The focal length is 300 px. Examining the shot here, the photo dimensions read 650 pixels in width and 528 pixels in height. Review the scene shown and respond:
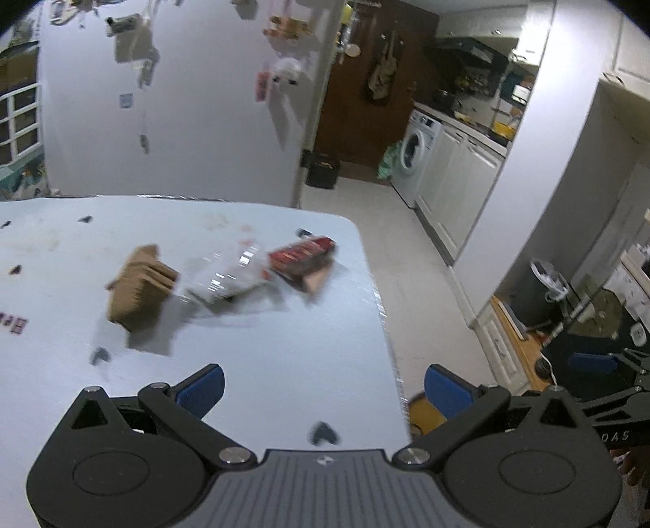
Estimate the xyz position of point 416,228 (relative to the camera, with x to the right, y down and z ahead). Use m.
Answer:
(0.731, -0.538, 2.302)

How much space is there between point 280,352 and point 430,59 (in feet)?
10.793

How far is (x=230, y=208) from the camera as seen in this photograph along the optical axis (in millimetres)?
534

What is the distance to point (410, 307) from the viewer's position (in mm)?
1605

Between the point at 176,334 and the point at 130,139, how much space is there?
0.987 meters

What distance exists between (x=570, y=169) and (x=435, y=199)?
4.162 ft

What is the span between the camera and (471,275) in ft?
5.367

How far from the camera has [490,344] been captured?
1407mm

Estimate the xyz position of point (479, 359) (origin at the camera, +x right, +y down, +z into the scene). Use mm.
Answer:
(810, 327, 1422)

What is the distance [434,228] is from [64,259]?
7.344 feet

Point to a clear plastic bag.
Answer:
[225, 278]

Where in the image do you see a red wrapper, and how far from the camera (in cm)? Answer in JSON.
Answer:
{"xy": [304, 256], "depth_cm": 40.7}

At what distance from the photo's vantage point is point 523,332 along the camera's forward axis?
1.243 m

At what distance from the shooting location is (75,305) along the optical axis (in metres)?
0.306

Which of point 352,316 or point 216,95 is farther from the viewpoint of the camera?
point 216,95

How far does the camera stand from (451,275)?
184.6cm

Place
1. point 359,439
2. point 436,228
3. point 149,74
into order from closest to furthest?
1. point 359,439
2. point 149,74
3. point 436,228

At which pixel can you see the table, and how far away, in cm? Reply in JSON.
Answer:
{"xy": [284, 348], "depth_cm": 34.1}

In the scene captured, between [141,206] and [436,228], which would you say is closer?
[141,206]

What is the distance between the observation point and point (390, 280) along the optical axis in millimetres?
1739
